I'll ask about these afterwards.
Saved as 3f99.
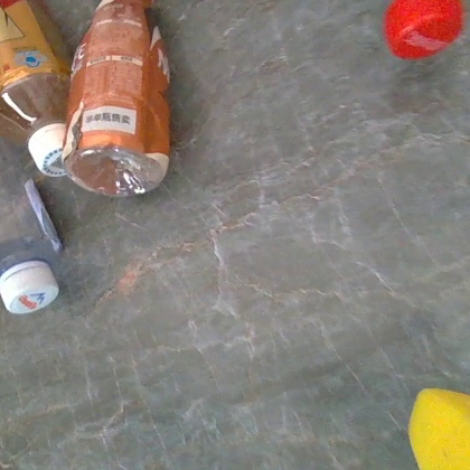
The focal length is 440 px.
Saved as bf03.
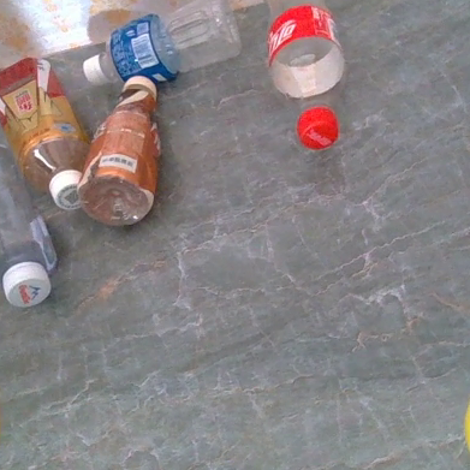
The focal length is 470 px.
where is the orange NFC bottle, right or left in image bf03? left
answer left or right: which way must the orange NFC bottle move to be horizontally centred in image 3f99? right
